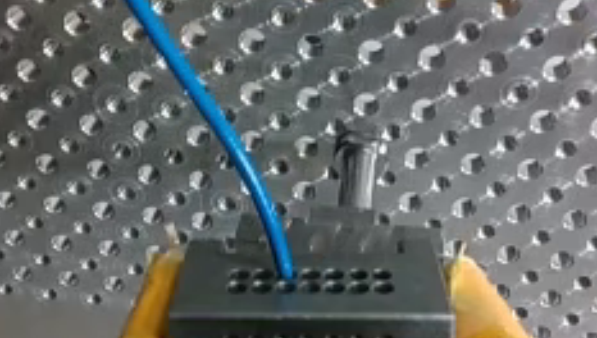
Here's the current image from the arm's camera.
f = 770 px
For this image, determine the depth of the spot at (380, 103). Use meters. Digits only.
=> 0.269
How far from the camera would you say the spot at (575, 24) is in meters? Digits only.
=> 0.243
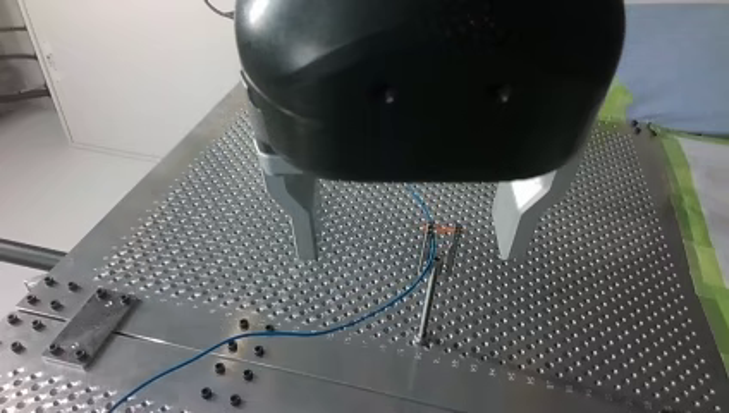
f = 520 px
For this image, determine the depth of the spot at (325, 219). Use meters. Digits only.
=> 0.740
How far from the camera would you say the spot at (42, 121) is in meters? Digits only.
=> 2.185
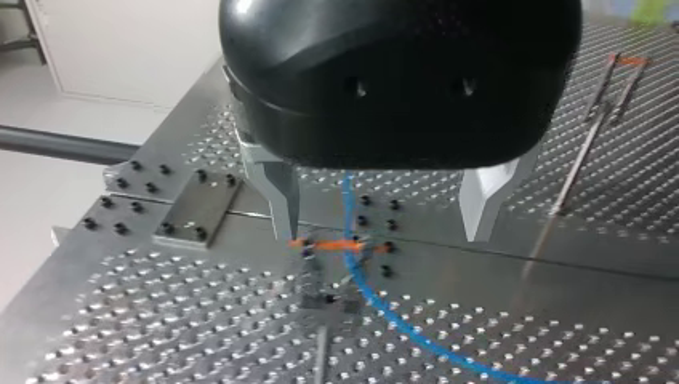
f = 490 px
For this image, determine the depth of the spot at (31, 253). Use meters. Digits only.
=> 1.312
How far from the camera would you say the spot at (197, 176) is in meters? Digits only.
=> 0.496
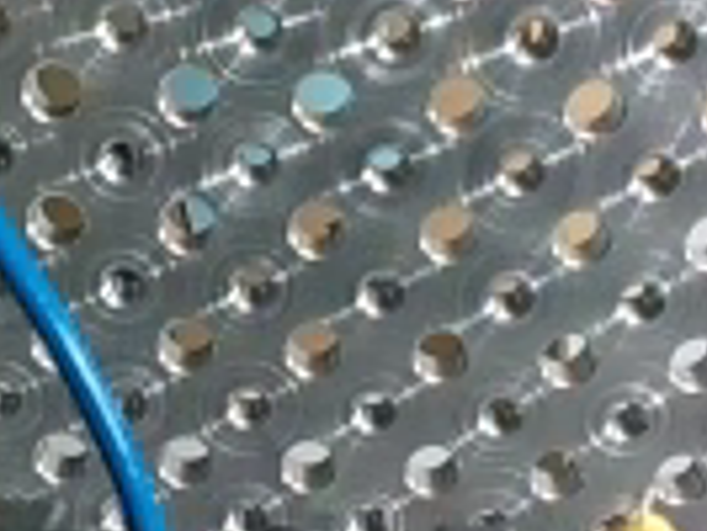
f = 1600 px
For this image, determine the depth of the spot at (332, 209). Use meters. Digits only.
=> 0.245
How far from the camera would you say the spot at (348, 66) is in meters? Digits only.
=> 0.238
